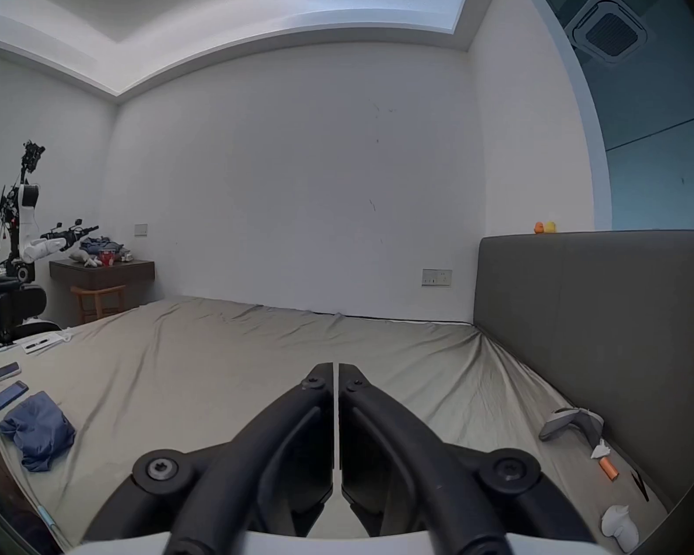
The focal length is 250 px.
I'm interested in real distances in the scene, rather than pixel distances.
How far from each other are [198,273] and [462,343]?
1.650m

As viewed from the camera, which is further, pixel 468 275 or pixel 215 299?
pixel 215 299

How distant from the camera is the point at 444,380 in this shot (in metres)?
0.743

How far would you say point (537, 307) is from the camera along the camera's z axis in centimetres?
72.6

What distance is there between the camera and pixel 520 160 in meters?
0.882

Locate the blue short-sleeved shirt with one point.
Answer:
(37,429)

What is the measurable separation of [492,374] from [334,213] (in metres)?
1.116

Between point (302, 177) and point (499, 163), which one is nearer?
point (499, 163)

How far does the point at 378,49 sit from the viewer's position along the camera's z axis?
1199 mm

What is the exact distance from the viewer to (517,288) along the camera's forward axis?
877mm

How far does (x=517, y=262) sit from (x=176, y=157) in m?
2.205

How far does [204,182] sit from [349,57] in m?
1.316

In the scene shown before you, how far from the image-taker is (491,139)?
1124 millimetres

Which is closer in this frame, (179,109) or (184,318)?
(184,318)

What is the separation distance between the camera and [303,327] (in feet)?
3.919

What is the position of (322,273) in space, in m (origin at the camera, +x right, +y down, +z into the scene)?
(-0.144, -0.020, 1.433)

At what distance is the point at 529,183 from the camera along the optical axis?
0.833 m

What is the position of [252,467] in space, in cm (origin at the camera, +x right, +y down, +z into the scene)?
(-2.2, 4.7, 4.6)

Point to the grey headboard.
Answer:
(599, 311)
